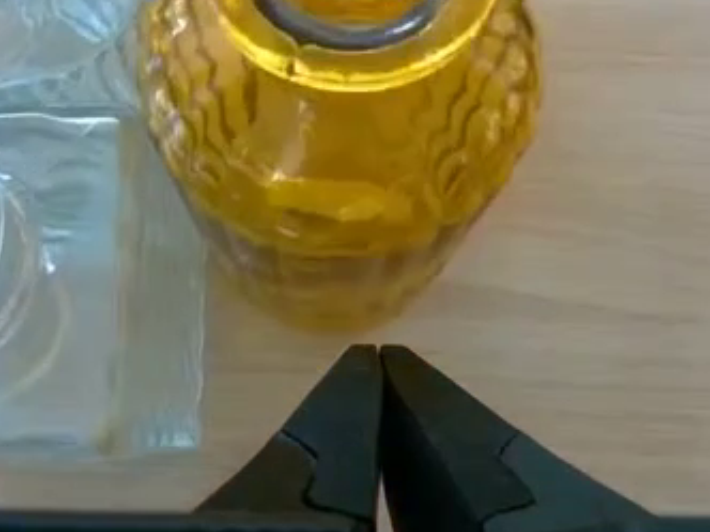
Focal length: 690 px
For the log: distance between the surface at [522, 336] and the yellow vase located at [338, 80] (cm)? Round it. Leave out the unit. 11
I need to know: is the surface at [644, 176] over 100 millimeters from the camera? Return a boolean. True
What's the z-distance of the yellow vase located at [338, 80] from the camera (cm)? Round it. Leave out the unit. 8
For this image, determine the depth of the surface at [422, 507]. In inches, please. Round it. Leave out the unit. 3
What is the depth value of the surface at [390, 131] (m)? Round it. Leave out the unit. 0.09
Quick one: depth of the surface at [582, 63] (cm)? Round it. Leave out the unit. 19
